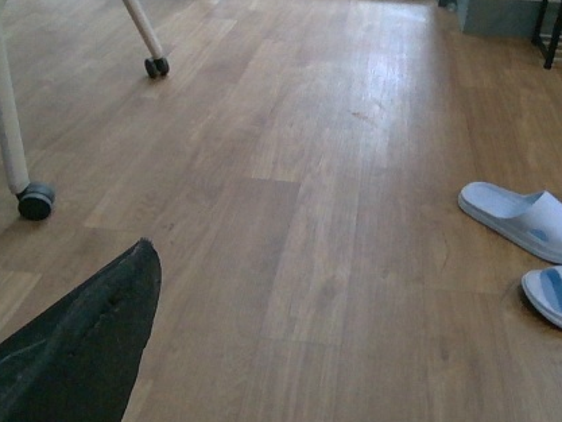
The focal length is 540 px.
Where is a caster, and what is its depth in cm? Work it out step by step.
Location: (37, 198)
Opposite edges: (35, 182), (35, 220)
Size in the image = 220 - 182 = 38 px
True size ≈ 5.8 cm
Depth = focal length × true size / size in the image = 540 × 5.8 / 38 = 82.4 cm
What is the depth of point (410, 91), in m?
1.228
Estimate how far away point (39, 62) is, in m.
1.332
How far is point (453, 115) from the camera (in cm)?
113.9
